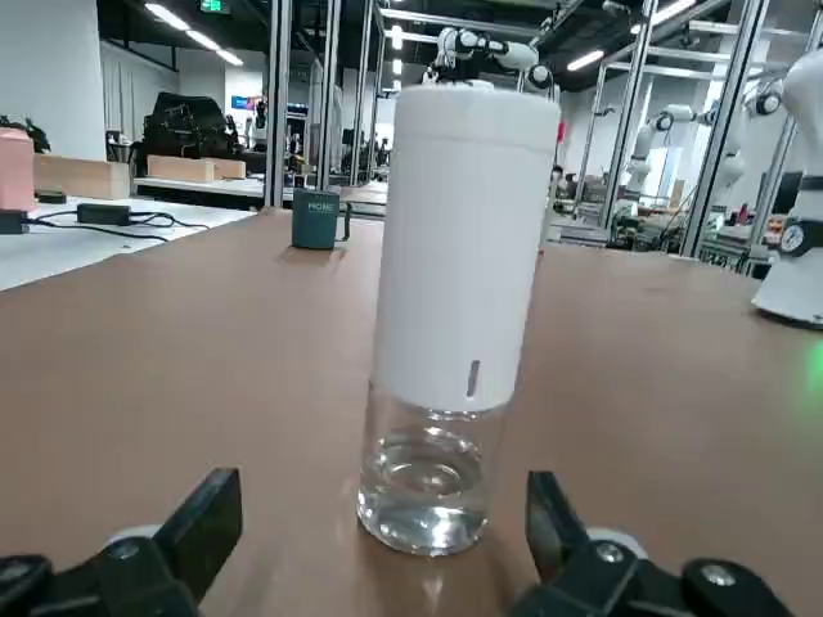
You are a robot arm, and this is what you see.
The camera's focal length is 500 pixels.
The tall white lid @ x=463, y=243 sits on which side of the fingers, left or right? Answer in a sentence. To center on the tall white lid @ x=463, y=243, the arm must translate right.
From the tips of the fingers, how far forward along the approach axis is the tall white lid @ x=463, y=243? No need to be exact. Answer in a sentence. The fingertips would draw level with the tall white lid @ x=463, y=243 after a forward move of 0.03 meters.
